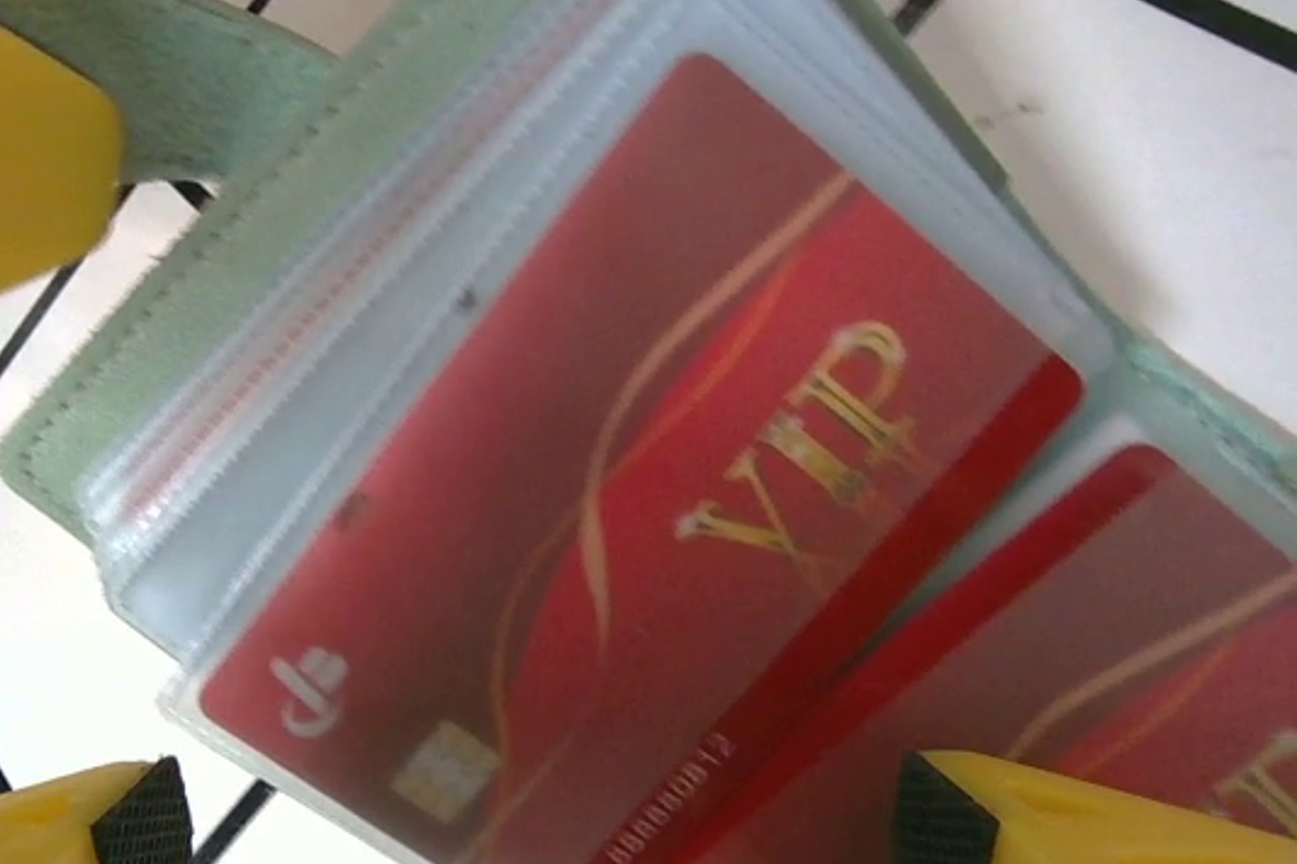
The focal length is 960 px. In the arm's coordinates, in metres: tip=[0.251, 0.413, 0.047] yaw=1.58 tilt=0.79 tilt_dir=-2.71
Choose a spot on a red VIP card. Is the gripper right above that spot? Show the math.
Red VIP card: at (738, 402)
Going straight down, the gripper lands at: (640, 779)
Gap right in the image ~ 0.023 m
Gap up in the image ~ 0.037 m
Image right, in the arm's axes = (cos(yaw), sin(yaw)) = (cos(1.58), sin(1.58)) = (-0.009, 1.000)
Image up, in the arm's axes = (-sin(yaw), cos(yaw)) = (-1.000, -0.009)
Move = gap right * image right + gap up * image up = 0.023 * (-0.009, 1.000) + 0.037 * (-1.000, -0.009) = (-0.037, 0.023) m
Target = tip + move = (0.251, 0.413) + (-0.037, 0.023) = (0.214, 0.436) m
Length of the move = sqrt((-0.037)**2 + 0.023**2) = 0.044 m
Lined up (within 0.02 m)? 0.044 >= 0.02, so no
